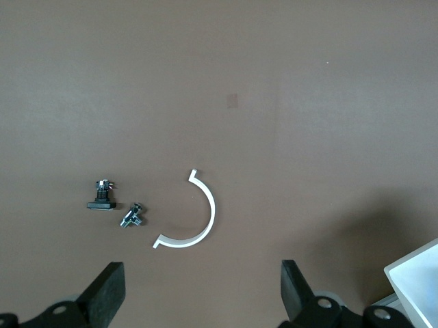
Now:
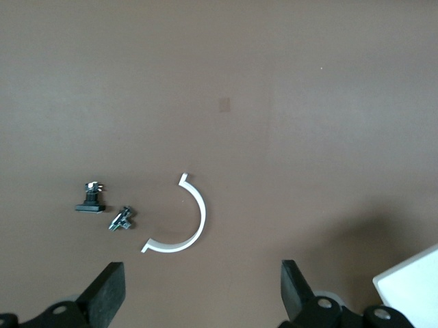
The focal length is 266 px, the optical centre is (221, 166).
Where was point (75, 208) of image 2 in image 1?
[87, 206]
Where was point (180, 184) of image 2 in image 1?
[190, 180]
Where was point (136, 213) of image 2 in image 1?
[146, 209]
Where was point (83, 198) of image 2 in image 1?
[94, 196]
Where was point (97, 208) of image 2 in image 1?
[108, 205]
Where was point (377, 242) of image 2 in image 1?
[384, 234]
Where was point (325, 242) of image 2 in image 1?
[333, 235]
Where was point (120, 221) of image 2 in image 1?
[131, 218]
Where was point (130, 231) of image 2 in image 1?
[141, 227]
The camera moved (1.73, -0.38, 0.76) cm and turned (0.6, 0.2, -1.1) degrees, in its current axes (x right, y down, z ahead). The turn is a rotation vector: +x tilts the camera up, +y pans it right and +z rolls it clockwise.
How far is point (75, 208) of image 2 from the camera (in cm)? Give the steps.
Same point in image 1: (87, 206)
Lens distortion: small
With the camera's turn undone = (87, 206) rotated by (-0.6, -0.2, 1.1) degrees = (85, 206)
Parallax in x = 85 − 75 = 10 px
Pixels from centre = 85 − 221 = -136 px
Depth = (focal length × move right − pixels from centre × move ahead) / parallax = (266 × 1.73 − (-136) × 0.76) / 10 = (460.18 − (-103.36)) / 10 = 563.54 / 10 = 56.4 cm
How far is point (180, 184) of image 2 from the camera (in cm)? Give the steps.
Same point in image 1: (190, 180)
Lens distortion: small
With the camera's turn undone = (190, 180) rotated by (-0.6, -0.2, 1.1) degrees = (189, 182)
Parallax in x = 189 − 180 = 9 px, too small to triangulate
Estimated depth ≈ 55.9 cm
